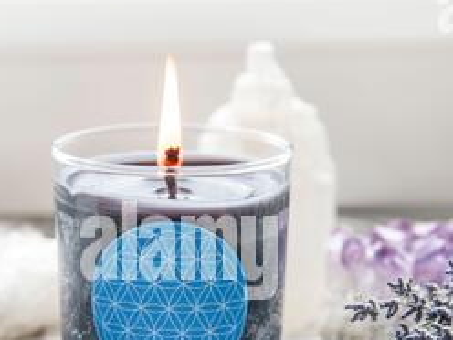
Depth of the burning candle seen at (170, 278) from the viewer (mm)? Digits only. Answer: 719
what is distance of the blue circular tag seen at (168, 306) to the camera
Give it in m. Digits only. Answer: 0.722
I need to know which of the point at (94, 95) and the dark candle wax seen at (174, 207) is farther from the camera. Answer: point at (94, 95)
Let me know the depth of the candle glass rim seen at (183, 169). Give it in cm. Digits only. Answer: 71.7
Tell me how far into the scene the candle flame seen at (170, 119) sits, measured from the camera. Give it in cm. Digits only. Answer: 75.0
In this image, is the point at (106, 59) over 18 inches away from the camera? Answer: Yes
